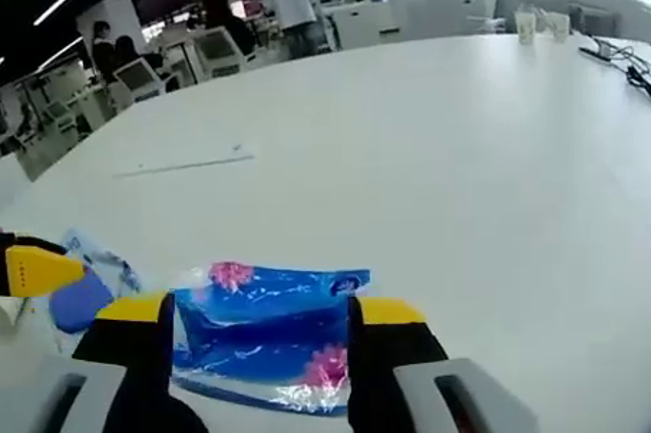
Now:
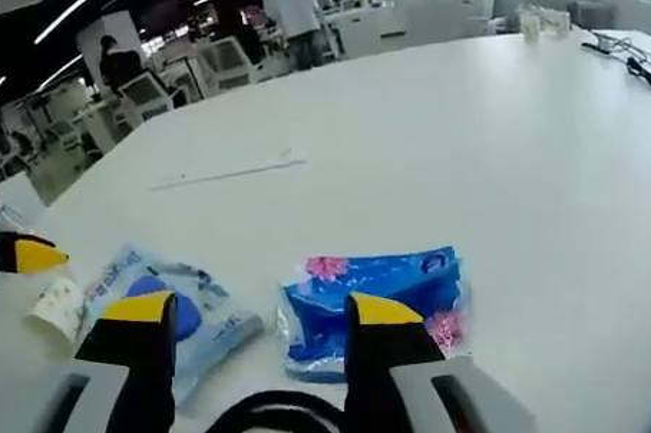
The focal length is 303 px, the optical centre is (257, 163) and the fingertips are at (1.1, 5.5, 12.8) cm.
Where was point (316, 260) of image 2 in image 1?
[221, 265]
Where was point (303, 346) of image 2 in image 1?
[187, 353]
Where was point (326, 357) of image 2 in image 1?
[199, 368]
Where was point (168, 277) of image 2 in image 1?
[101, 267]
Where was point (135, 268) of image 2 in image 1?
[74, 255]
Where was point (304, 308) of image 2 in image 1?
[190, 316]
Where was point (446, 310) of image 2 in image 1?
[339, 343]
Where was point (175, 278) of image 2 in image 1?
[106, 269]
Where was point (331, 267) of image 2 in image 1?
[236, 275]
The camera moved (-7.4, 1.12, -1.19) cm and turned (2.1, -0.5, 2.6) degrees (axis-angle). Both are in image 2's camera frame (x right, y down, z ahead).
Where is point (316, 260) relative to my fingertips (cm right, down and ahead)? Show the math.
Match in image 1: (221, 265)
Lens distortion: small
With the camera's turn undone = (221, 265) rotated by (-2.1, 0.5, -2.6) degrees = (228, 279)
Disparity in x = 228 - 316 = -88 px
Pixels from centre = 228 - 257 = -29 px
Depth = (focal length · move right - pixels from centre · move ahead) / disparity = (303 · (-7.4) - (-29) · (-1.19)) / (-88) = (-2242.2 - 34.51) / (-88) = -2276.71 / (-88) = 25.9 cm
Right of the camera ≈ 5.2 cm
Down from the camera ≈ 8.6 cm
From the fingertips = (right, down, depth) - fingertips = (5.2, 8.6, 25.9) - (1.1, 5.5, 12.8) = (4.1, 3.1, 13.1) cm
Between the fingers? no
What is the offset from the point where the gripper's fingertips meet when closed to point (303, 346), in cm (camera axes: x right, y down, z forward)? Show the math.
Match in image 1: (187, 353)
Lens distortion: too large to triangulate
Estimated depth ≈ 18.4 cm
Right of the camera ≈ 3.2 cm
Down from the camera ≈ 12.9 cm
From the fingertips = (right, down, depth) - fingertips = (3.2, 12.9, 18.4) - (1.1, 5.5, 12.8) = (2.1, 7.4, 5.6) cm
Between the fingers? no
